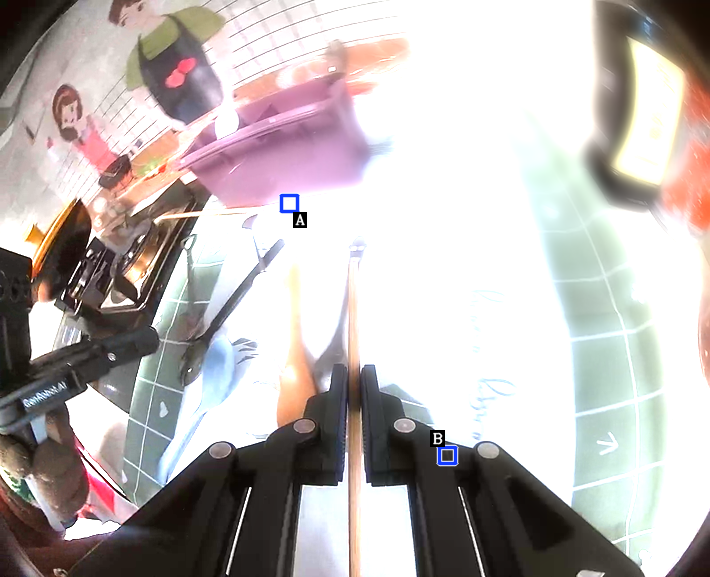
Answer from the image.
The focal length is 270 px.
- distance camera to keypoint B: 65 mm
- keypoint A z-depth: 285 mm
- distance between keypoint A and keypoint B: 284 mm
